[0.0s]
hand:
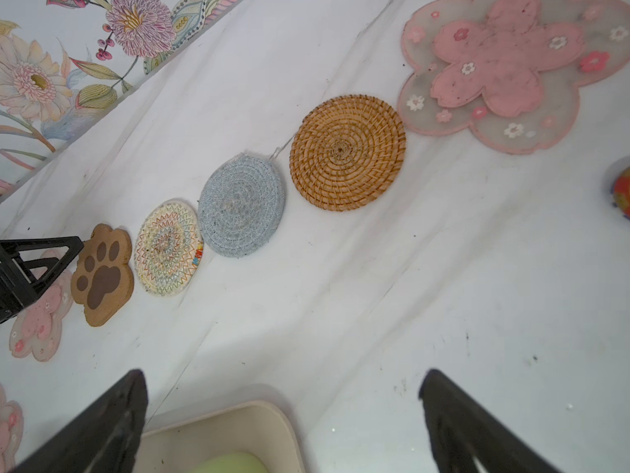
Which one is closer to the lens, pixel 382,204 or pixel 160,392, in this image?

pixel 382,204

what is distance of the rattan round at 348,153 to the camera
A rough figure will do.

26 cm

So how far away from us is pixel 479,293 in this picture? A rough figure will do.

22 cm

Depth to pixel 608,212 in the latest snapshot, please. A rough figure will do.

20 cm

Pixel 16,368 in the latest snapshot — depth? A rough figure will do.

37 cm

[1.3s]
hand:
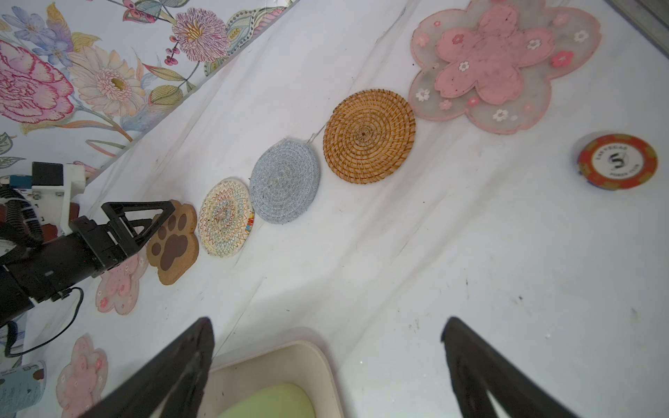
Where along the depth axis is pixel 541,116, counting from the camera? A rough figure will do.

20 cm

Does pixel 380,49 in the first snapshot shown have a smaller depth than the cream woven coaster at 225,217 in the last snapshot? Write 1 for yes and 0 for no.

1

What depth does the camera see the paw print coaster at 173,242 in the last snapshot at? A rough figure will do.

37 cm

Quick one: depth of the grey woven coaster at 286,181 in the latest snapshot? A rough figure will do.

30 cm

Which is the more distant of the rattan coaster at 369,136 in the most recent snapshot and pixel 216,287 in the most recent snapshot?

pixel 216,287 in the most recent snapshot

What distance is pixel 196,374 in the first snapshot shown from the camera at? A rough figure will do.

28 cm

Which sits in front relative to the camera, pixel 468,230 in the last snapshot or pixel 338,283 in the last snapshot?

pixel 468,230 in the last snapshot

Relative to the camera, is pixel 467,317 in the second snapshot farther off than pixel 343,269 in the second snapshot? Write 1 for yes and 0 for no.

0

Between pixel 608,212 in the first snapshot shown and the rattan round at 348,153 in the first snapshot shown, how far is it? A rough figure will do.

18 cm

